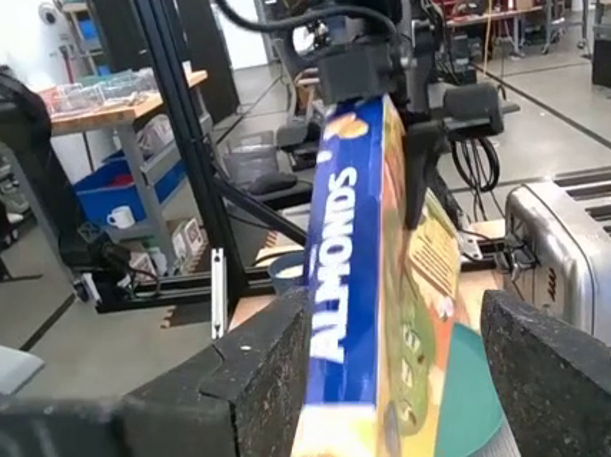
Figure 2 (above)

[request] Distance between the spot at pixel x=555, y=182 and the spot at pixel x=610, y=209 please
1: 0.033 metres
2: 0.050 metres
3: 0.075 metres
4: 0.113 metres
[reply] 4
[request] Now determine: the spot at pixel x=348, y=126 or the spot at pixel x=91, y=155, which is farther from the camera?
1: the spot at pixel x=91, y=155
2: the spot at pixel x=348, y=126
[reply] 1
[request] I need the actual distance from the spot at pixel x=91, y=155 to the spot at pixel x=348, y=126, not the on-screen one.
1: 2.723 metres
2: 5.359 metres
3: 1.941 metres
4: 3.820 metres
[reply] 4
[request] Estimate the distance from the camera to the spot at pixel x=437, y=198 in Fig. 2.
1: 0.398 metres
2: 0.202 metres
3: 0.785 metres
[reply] 1
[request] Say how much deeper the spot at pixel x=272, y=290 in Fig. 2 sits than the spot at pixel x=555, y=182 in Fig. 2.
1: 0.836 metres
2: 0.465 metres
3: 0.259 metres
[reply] 3
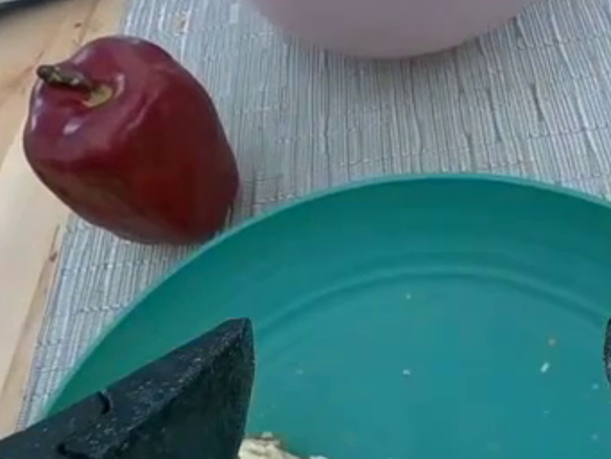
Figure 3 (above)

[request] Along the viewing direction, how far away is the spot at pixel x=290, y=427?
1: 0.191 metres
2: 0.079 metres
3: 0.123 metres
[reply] 1
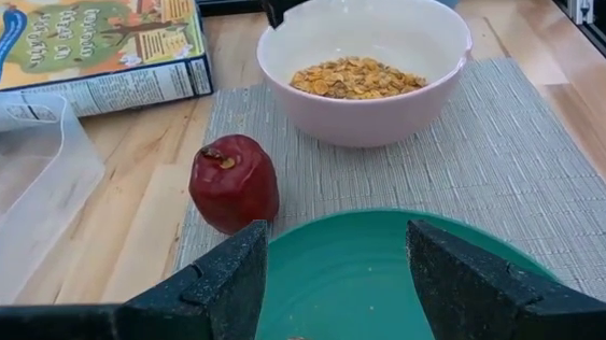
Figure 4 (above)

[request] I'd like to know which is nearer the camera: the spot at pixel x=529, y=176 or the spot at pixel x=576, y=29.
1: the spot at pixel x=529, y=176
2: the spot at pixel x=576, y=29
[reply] 1
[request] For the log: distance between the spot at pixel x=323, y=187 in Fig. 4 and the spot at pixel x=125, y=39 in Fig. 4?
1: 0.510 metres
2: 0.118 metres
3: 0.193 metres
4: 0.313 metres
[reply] 4
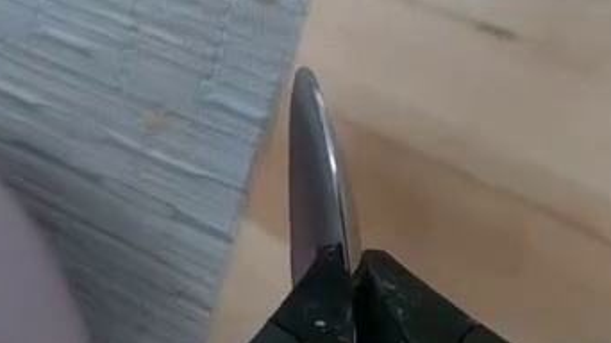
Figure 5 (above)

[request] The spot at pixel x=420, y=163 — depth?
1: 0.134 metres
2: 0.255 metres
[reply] 1
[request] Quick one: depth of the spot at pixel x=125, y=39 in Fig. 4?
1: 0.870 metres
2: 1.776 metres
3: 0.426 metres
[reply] 3
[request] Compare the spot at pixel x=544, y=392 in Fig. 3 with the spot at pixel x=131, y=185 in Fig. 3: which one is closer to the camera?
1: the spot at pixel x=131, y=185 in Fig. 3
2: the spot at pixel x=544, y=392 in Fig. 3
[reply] 2
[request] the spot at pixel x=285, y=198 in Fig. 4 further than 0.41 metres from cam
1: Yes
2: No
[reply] 2
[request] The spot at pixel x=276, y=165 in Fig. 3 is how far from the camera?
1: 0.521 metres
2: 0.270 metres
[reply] 2
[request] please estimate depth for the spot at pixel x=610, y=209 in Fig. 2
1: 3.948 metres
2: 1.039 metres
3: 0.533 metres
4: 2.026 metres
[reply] 3
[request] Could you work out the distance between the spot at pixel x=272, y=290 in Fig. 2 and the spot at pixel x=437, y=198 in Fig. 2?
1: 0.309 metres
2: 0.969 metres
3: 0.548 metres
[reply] 3
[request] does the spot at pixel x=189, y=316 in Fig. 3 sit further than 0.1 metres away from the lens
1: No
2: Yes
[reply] 2
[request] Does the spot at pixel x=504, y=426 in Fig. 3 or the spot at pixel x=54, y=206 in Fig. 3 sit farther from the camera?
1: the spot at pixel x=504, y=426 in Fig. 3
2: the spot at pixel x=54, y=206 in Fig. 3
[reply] 2
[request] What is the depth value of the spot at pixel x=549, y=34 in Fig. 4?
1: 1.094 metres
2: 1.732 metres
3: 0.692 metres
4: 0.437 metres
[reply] 4
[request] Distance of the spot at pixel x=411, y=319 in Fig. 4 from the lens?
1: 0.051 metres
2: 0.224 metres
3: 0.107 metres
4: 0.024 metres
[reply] 2
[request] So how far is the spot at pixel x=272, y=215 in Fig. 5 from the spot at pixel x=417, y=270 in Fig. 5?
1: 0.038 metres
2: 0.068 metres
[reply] 1
